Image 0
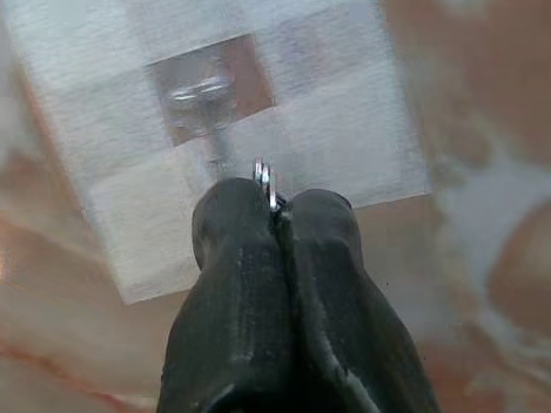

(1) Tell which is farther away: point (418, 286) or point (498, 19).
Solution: point (418, 286)
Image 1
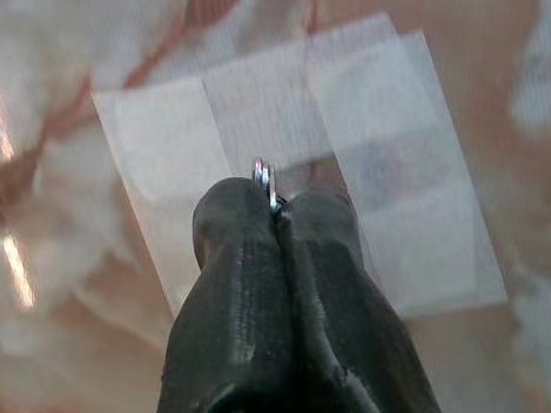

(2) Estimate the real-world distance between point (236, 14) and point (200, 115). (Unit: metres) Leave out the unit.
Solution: 0.032
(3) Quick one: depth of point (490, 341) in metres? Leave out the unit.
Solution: 0.158
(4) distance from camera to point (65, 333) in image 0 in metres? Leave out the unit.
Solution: 0.160
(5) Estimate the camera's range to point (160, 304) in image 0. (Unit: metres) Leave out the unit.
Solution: 0.157
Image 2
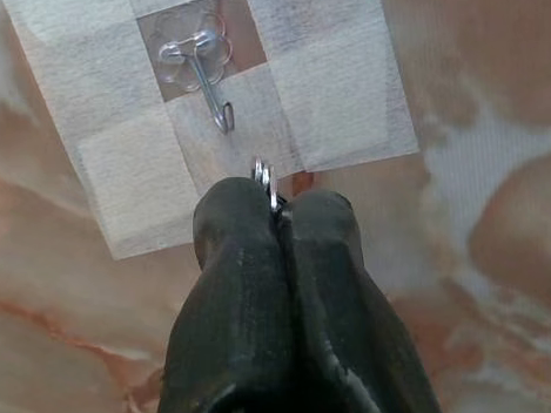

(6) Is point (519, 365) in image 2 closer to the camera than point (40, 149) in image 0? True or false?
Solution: false
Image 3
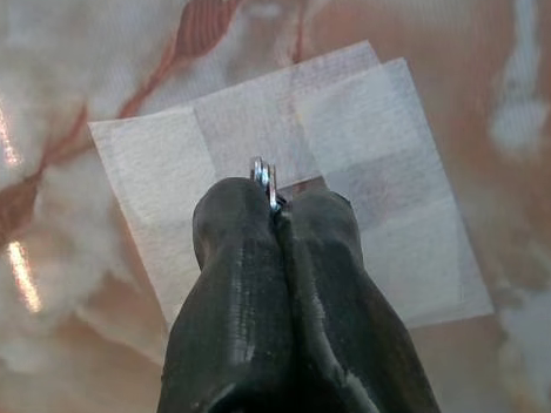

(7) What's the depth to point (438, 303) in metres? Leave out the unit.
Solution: 0.160
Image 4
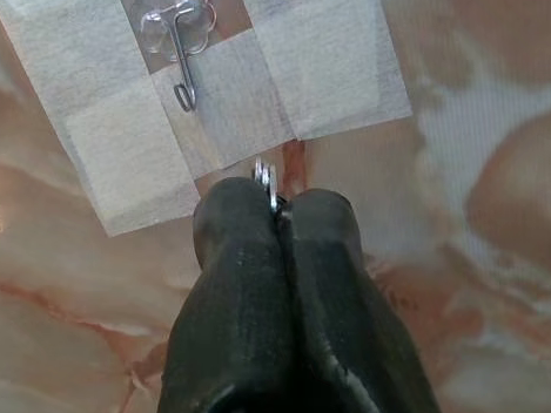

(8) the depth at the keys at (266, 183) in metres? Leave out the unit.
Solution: 0.117
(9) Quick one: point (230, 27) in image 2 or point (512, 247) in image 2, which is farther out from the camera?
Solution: point (512, 247) in image 2
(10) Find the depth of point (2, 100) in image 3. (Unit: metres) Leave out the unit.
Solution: 0.149
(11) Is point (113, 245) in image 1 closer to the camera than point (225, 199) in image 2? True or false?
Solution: false
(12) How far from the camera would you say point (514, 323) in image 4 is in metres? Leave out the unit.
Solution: 0.178
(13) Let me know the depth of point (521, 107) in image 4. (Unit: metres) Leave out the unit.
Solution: 0.145
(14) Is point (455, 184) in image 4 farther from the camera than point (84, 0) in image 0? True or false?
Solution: true
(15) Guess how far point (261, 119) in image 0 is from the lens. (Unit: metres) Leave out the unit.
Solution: 0.139
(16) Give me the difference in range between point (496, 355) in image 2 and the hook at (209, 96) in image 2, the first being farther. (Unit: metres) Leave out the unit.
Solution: 0.039
